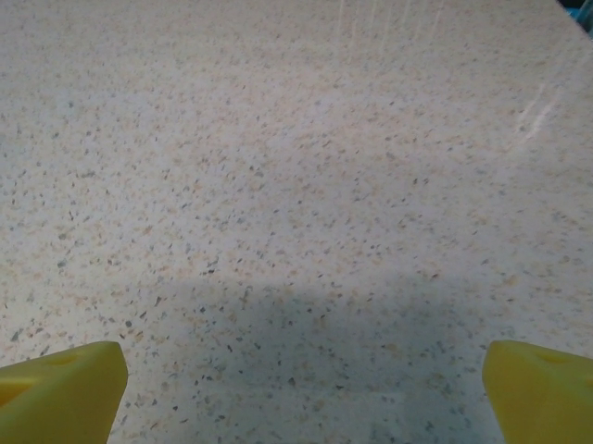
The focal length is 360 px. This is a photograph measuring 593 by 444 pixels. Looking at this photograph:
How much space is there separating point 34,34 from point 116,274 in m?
0.260

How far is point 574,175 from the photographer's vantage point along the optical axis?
9.02 inches

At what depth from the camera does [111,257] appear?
183 mm

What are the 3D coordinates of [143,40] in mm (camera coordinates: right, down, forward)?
(-131, -158, 304)

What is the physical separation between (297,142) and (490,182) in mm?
123

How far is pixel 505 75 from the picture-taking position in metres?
0.294

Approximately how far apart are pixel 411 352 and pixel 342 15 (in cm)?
31.6

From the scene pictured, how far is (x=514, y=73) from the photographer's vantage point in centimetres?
29.6

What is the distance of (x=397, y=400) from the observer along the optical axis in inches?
5.85

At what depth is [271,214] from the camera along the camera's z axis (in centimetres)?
20.2

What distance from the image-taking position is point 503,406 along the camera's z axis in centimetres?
8.6

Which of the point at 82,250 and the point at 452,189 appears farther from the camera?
the point at 452,189

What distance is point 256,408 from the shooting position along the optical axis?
0.145 metres

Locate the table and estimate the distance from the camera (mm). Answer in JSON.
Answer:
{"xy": [278, 139], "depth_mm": 238}

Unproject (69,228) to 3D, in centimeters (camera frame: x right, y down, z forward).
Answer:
(-12.2, 0.1, 19.2)

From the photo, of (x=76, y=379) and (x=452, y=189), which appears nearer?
(x=76, y=379)

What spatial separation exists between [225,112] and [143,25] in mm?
148
